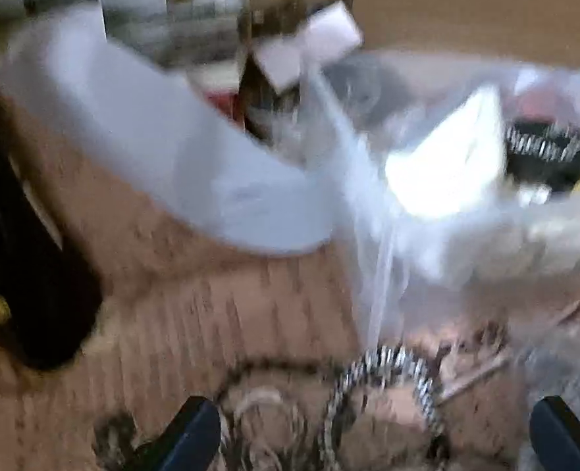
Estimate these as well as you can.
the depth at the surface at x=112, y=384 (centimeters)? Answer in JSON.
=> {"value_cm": 17.5}
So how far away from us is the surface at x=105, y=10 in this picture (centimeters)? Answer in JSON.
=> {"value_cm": 18.5}
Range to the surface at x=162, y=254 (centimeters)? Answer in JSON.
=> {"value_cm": 19.5}
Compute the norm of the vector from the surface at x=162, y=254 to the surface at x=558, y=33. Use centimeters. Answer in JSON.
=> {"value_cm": 43.4}
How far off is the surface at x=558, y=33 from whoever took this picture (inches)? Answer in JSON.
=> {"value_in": 12.9}
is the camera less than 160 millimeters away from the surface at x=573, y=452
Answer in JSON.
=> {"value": true}
